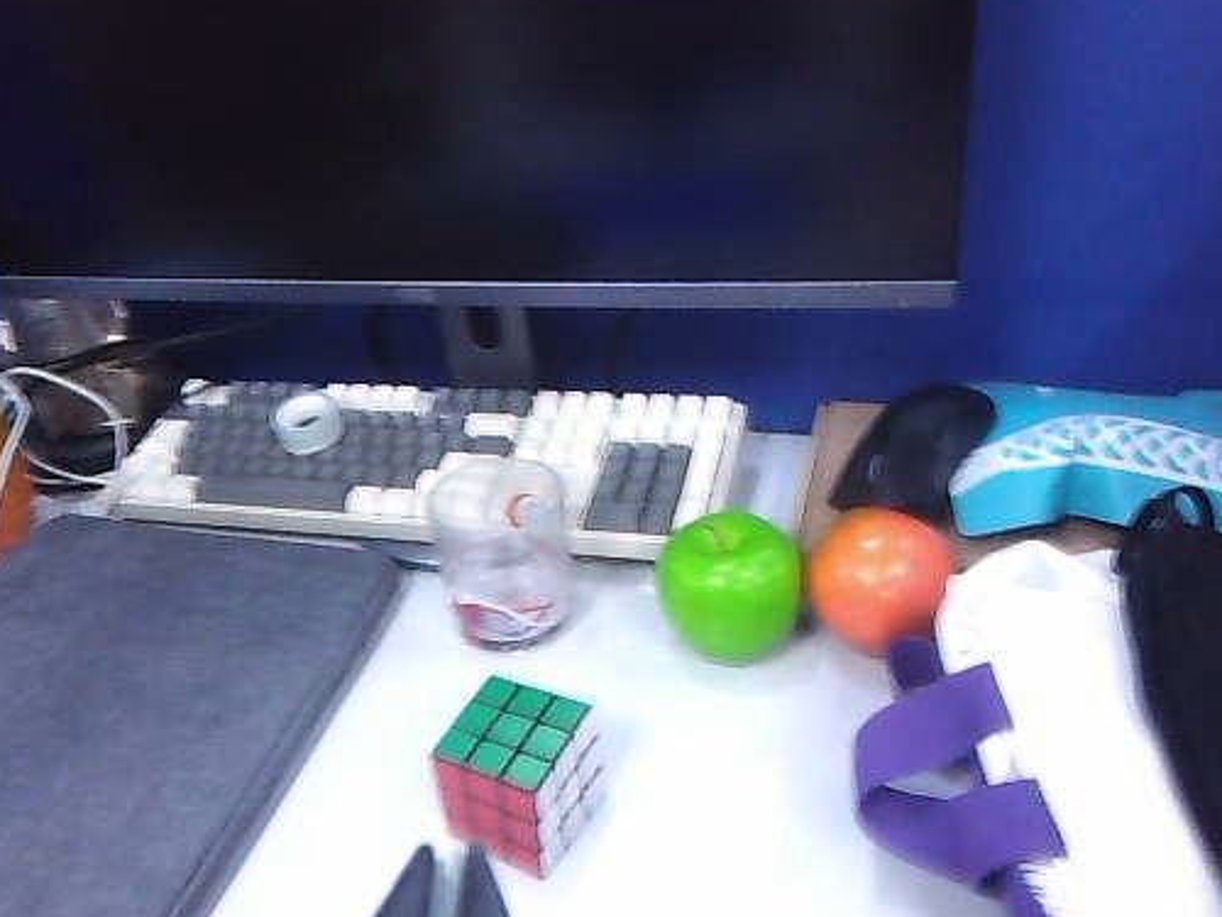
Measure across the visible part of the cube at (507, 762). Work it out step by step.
Actual span: about 8.0 cm
Edge pixels: (446, 732), (594, 806)
Apparent span = sqrt((594 - 446)^2 + (806 - 732)^2) = 165 px
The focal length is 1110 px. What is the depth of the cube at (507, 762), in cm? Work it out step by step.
Depth = focal length * actual span / apparent span = 1110 * 8.0 / 165 = 53.8 cm
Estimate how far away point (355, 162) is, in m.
0.624
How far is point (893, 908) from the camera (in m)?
0.469
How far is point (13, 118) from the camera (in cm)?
67.0
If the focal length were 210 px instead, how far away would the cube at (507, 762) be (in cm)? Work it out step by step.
Depth = focal length * actual span / apparent span = 210 * 8.0 / 165 = 10.2 cm
